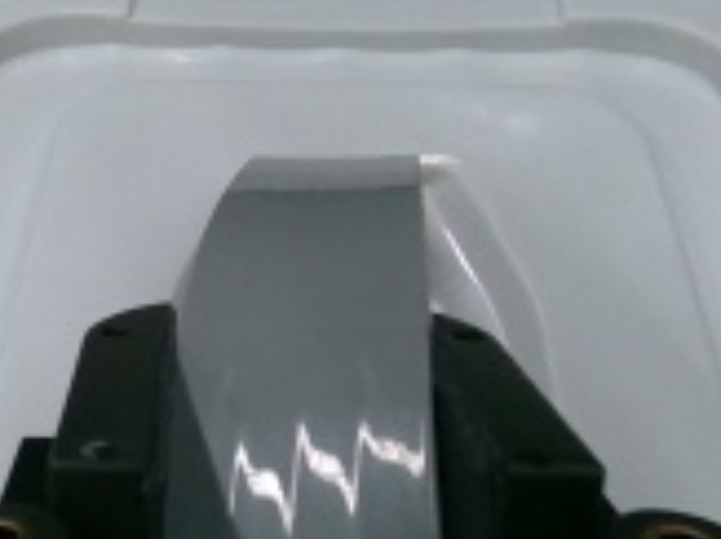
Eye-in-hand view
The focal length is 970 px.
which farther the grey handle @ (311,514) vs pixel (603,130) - pixel (603,130)
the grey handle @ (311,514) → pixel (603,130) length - 0.12 metres
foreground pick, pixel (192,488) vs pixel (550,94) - pixel (192,488)
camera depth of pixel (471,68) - 0.18 metres
